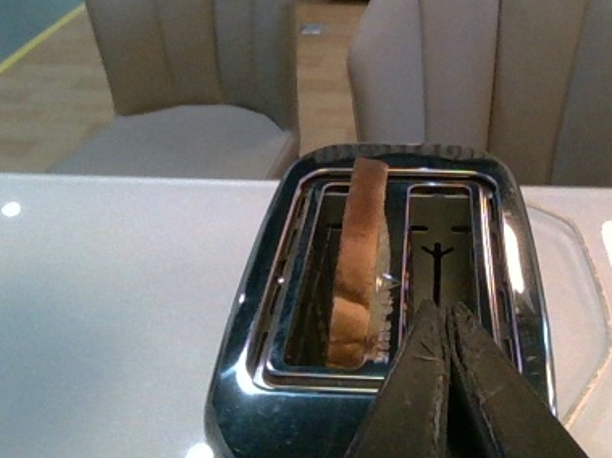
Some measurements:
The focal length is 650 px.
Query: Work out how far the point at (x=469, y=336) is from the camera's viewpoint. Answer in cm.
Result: 8.7cm.
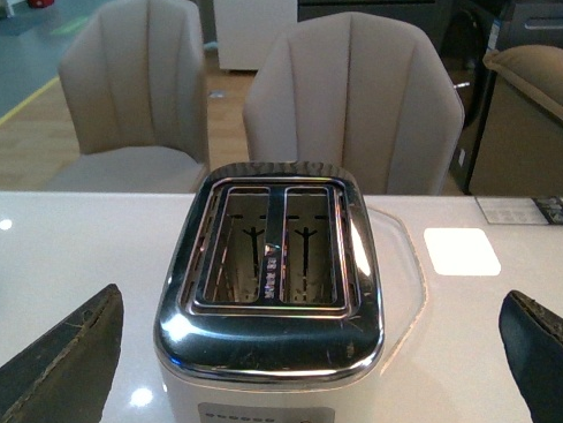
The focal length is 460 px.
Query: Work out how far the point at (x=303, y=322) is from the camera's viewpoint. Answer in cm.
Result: 29.1cm.
